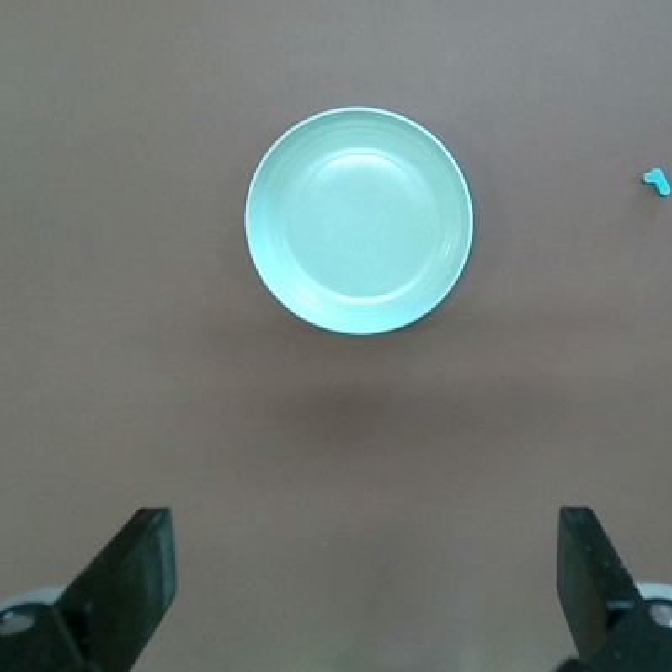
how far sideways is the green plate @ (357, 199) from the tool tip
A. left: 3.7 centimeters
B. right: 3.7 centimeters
A

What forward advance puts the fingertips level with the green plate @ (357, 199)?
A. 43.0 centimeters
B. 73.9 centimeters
A

